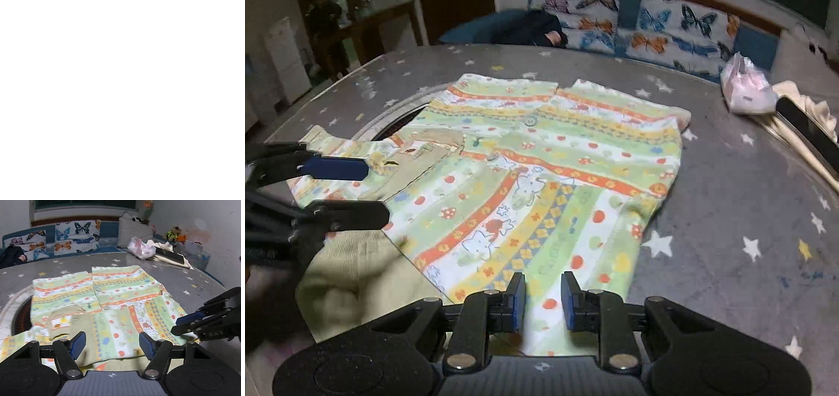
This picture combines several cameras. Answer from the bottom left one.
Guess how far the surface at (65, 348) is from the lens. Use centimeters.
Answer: around 8.3 centimeters
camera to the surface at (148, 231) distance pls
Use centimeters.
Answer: around 191.8 centimeters
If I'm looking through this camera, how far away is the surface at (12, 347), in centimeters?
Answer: around 15.9 centimeters
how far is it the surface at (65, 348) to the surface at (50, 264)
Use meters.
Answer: around 0.441 meters
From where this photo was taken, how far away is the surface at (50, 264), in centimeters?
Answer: around 43.5 centimeters
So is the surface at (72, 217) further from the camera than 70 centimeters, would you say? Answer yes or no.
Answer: yes
